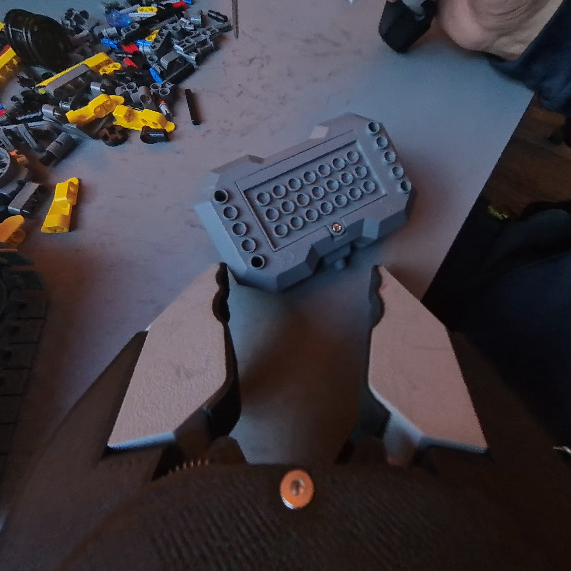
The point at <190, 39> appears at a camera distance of 8.6 inches.
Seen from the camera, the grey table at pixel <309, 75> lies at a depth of 8.5 inches.
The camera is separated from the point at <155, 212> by 6.9 inches.
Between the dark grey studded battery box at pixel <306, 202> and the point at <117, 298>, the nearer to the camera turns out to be the dark grey studded battery box at pixel <306, 202>.
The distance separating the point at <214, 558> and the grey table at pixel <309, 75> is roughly 10.4 inches.
